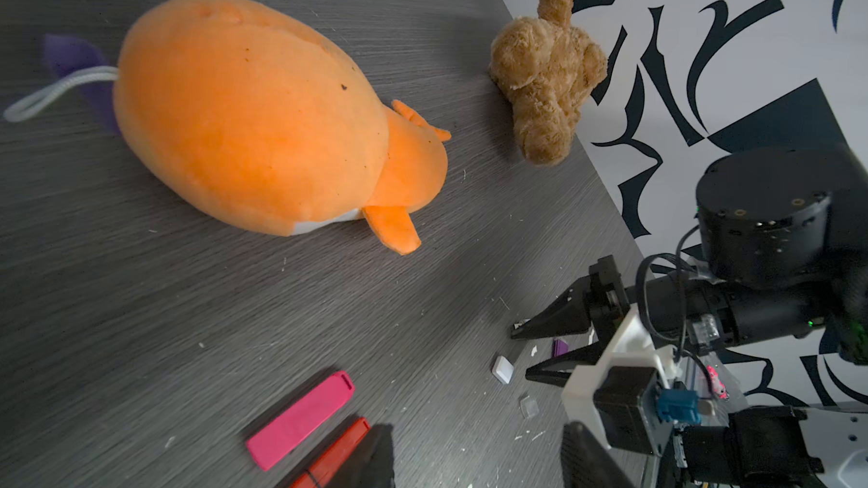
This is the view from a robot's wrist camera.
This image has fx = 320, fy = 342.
Operator: If the photo were cut vertically halfway between the pink drive near (294, 425) and the small white cap near (503, 369), would the small white cap near (503, 369) be on the right or left piece?
(A) right (B) left
Robot: A
Operator: A robot must reject the incorrect claim about distance to the camera. Which does it reject: the pink drive near (294, 425) is nearer or the small white cap near (503, 369) is nearer?
(A) the pink drive is nearer (B) the small white cap is nearer
Robot: B
Operator: Quick one: tapping the pink drive near (294, 425) to move it farther from the small white cap near (503, 369). left or right side, as seen in the image?
(A) right (B) left
Robot: A
Operator: Pulling the orange plush near (255, 119) toward the side edge of the photo it's farthest from: right or left?
(A) right (B) left
Robot: A
Operator: If the robot turns its camera a little to the right, does the orange plush near (255, 119) move toward the middle of the view?
(A) no (B) yes
Robot: A
